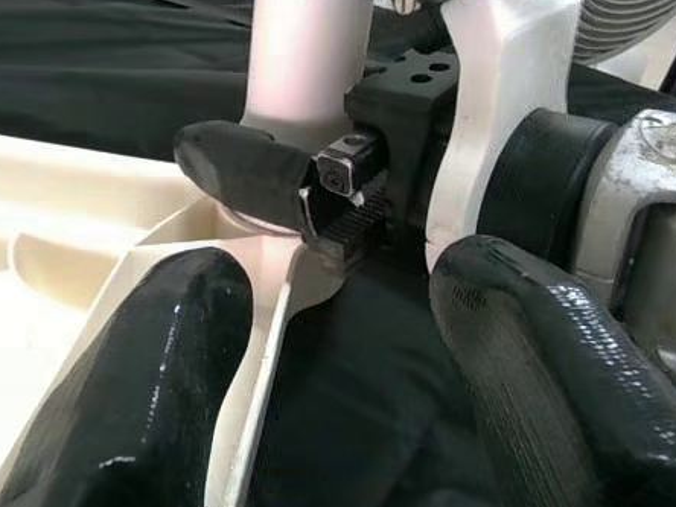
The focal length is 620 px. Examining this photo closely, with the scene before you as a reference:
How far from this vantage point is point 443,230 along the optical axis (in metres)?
0.144

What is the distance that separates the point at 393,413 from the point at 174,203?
11.0 cm

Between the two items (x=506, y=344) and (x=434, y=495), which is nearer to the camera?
(x=506, y=344)

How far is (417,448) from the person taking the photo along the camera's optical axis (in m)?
0.219

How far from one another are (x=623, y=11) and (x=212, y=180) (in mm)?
441

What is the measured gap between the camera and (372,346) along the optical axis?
0.250 meters

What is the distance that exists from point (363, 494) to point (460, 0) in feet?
0.497

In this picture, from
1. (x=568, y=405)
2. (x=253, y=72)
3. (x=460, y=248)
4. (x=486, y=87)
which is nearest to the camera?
(x=568, y=405)

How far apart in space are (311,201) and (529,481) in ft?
0.333

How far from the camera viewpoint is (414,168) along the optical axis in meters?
0.154

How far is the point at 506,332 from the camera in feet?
0.253

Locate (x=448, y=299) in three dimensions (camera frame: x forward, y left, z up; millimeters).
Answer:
(95, -16, -7)

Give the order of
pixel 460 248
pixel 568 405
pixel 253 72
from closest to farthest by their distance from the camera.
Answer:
pixel 568 405
pixel 460 248
pixel 253 72

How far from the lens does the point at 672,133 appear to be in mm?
130

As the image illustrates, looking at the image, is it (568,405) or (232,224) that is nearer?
(568,405)

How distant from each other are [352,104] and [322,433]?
0.382 ft

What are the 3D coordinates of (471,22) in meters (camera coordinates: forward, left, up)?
(0.128, -0.027, 0.048)

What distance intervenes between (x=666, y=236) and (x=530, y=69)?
44 millimetres

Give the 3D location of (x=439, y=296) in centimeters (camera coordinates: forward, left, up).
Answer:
(10.0, -1.6, -0.7)

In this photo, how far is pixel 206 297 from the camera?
82 millimetres

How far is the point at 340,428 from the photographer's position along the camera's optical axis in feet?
0.725

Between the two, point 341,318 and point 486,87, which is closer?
point 486,87

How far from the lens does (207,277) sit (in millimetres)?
87
